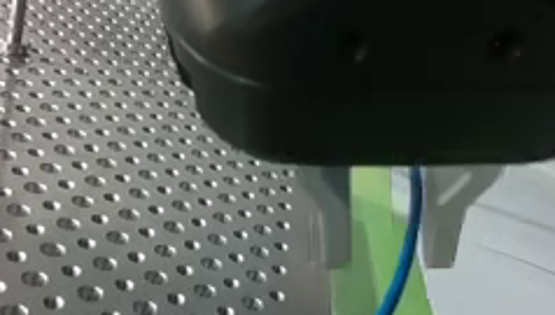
Work out how far point 59,89 is from the camera's viewpoint. A rough figure will do.
41 centimetres
Which of point 45,50 and point 136,229 is the camera farther from?
point 45,50
is point 66,138 nearer to camera compared to point 509,199
yes
Please report the distance between the lens and point 108,89. A rough figure will do.
43 centimetres
Point 551,206 — depth? A rough figure will do.
51 centimetres
